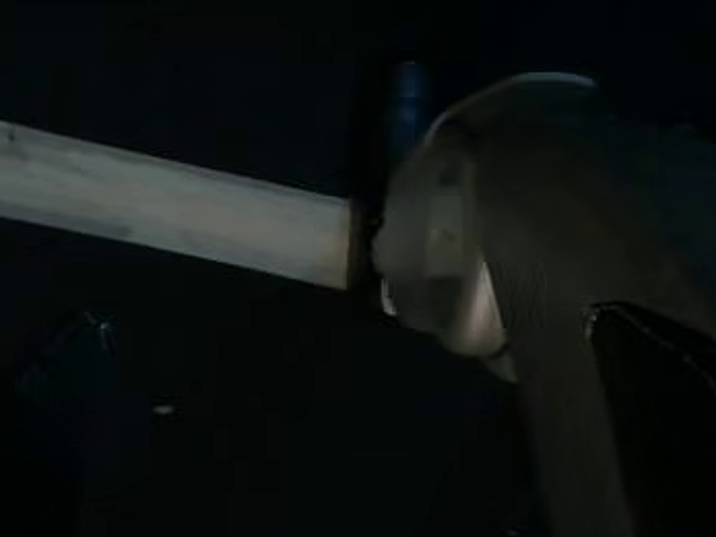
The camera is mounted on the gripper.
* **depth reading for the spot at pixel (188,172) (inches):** 23.2
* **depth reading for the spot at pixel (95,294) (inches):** 23.7
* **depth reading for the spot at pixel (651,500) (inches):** 3.7
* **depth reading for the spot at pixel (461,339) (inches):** 11.0
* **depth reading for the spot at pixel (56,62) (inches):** 22.2
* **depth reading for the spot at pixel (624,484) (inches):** 3.8
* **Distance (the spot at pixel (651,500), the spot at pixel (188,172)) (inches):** 20.8
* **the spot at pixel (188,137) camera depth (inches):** 23.1
